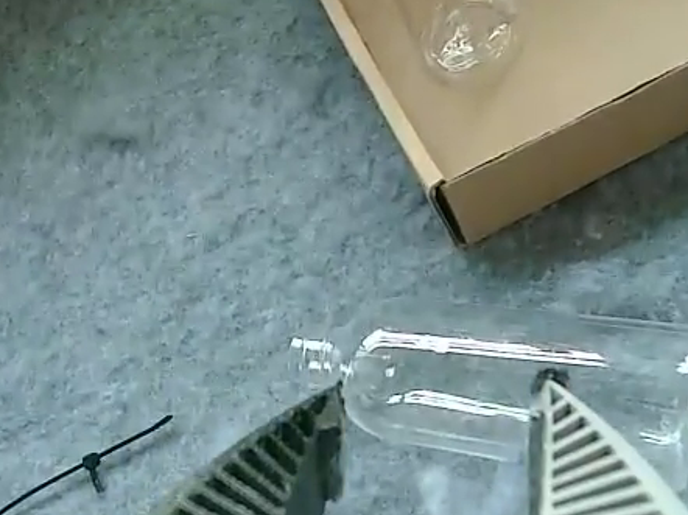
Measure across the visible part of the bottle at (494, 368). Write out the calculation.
True size ≈ 4.6 cm
Edges: (483, 456), (503, 308)
Apparent size = √((503 - 483)² + (456 - 308)²) = 149 px
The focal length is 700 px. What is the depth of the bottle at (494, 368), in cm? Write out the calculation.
Distance = focal length × true size / apparent size = 700 × 4.6 / 149 = 21.6 cm
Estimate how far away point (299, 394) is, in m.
0.234
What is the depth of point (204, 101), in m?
0.293
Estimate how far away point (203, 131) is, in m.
0.287
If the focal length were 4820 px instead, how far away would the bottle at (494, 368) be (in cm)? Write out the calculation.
Distance = focal length × true size / apparent size = 4820 × 4.6 / 149 = 148.8 cm
